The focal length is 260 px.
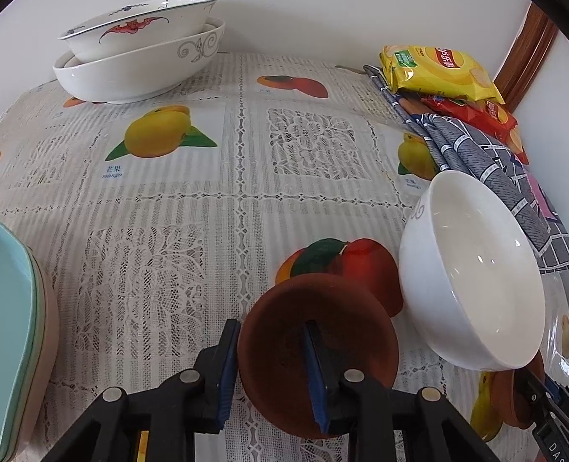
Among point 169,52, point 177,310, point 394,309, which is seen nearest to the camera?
point 177,310

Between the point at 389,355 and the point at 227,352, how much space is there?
0.071 meters

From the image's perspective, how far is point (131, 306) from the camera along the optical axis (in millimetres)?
116

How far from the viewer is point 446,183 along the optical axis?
5.21 inches

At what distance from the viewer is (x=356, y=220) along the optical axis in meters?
0.175

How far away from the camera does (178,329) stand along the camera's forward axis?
11.6cm

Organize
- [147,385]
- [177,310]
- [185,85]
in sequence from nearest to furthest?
[147,385] < [177,310] < [185,85]

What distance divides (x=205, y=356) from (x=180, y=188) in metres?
0.115

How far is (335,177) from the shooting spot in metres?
0.194

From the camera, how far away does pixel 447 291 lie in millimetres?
89

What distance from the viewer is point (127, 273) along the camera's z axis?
0.125m

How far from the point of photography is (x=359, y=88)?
31.2cm

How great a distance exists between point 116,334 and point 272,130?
7.44 inches

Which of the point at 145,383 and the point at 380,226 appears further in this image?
the point at 380,226

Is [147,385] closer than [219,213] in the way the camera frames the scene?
Yes

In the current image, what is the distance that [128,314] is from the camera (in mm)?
114

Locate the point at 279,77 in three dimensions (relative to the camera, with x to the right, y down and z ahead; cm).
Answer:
(-0.4, -19.0, 27.9)

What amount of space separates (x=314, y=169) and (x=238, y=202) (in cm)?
6.7

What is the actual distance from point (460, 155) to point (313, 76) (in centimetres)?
20.8

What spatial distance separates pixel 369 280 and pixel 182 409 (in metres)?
0.127

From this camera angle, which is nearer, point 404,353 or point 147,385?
point 147,385

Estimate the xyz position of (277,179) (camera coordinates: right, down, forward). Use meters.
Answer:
(-0.005, -0.036, 0.181)

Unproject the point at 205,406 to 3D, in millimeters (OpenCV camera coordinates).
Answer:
(-23, 52, 62)
